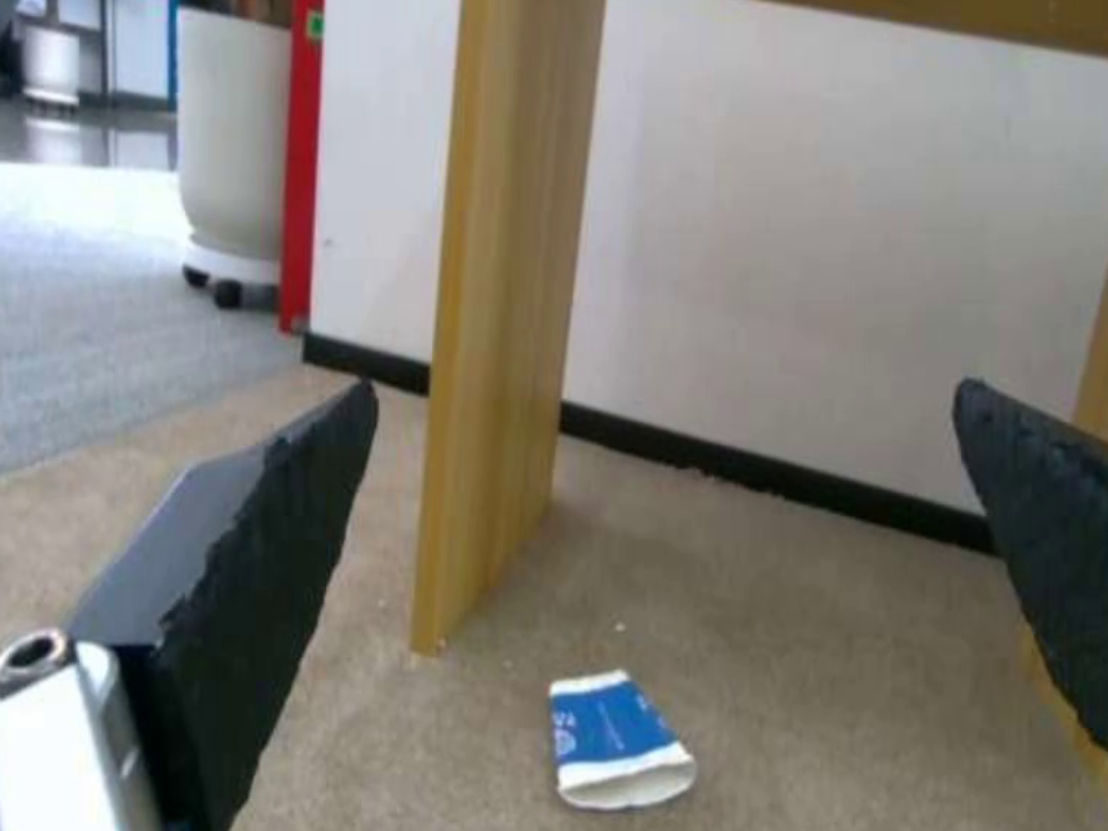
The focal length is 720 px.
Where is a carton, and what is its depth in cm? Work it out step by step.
Position in the image: (619, 759)
Endpoints: (615, 671), (629, 807)
Apparent span = sqrt((629 - 615)**2 + (807 - 671)**2) = 137 px
Physical span ~ 11.3 cm
Depth = focal length * physical span / apparent span = 720 * 11.3 / 137 = 59.4 cm
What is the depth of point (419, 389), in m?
1.330
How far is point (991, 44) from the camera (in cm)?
108.2
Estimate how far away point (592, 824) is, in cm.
55.5
